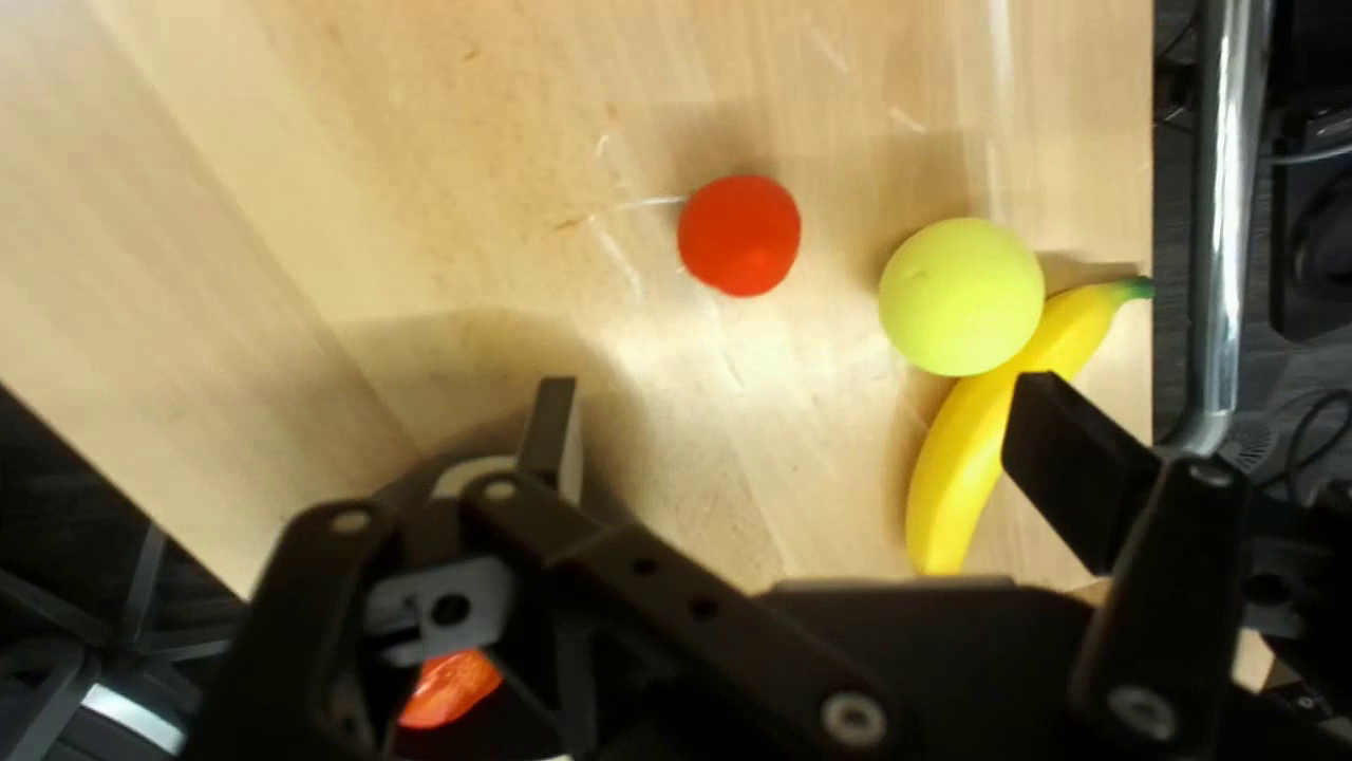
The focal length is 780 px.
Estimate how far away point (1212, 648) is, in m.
0.074
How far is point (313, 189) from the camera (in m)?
0.280
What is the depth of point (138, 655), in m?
1.415
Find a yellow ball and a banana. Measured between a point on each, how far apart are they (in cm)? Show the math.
Yellow ball: pixel (959, 289), depth ≈ 28.7 cm
Banana: pixel (955, 477), depth ≈ 35.9 cm
Offset across the image ≈ 8.2 cm
Depth offset = 35.9 - 28.7 = 7.2 cm
Distance = √(offset across the image² + depth offset²) = √(8.2² + 7.2²) = 10.9 cm
